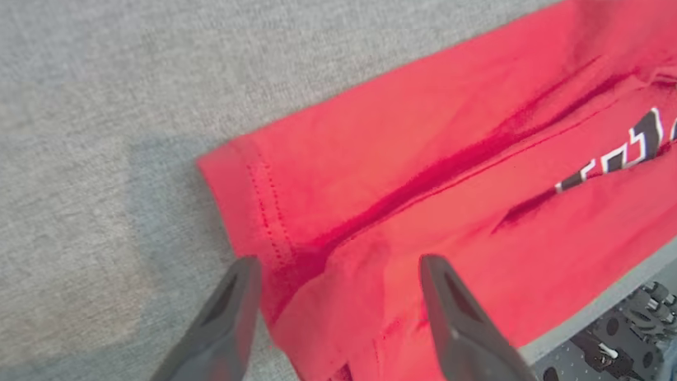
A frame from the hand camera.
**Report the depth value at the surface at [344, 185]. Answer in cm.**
14.2 cm.

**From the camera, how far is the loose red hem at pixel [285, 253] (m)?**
0.136 m.

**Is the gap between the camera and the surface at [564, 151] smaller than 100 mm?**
No.

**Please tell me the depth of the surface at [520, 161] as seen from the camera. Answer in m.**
0.162 m.

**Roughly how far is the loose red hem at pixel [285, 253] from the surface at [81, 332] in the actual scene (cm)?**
6.9 cm.

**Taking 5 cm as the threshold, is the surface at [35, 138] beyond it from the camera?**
Yes.

